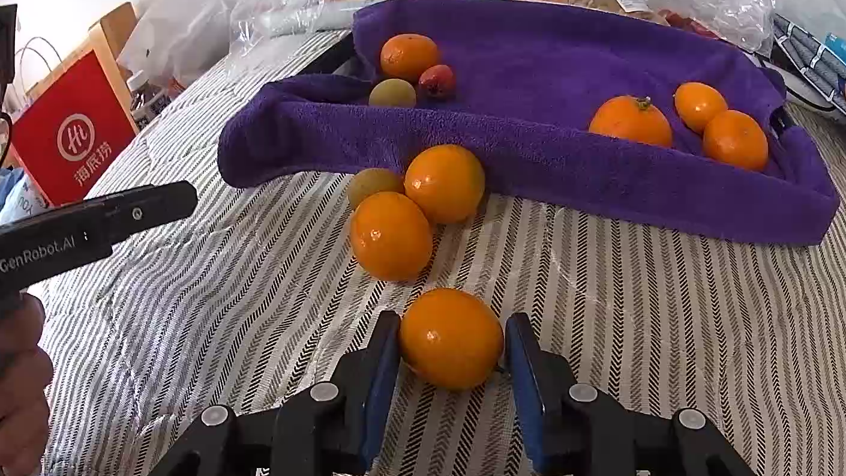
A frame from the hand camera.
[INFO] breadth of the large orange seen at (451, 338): 3.1 cm
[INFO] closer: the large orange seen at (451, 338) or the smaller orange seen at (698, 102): the large orange
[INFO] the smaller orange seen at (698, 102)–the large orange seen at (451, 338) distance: 19.5 cm
